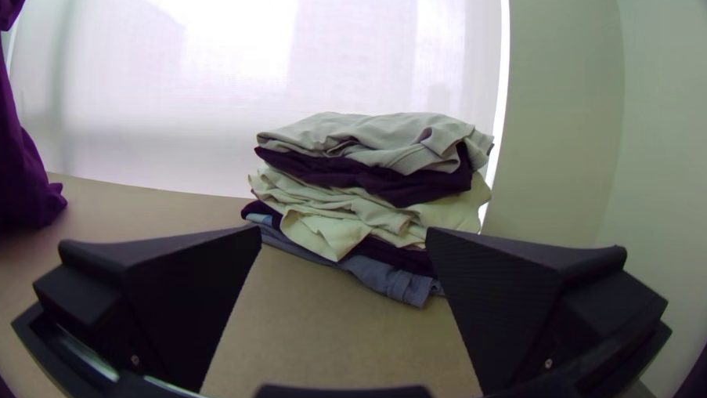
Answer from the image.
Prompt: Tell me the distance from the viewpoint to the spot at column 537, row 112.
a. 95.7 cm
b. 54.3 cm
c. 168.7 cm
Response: b

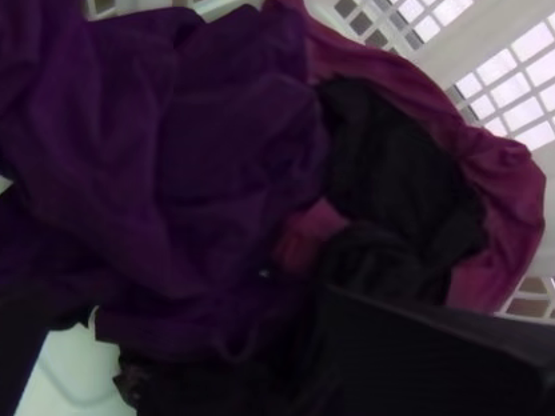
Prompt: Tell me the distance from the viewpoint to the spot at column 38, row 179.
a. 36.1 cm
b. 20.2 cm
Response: b

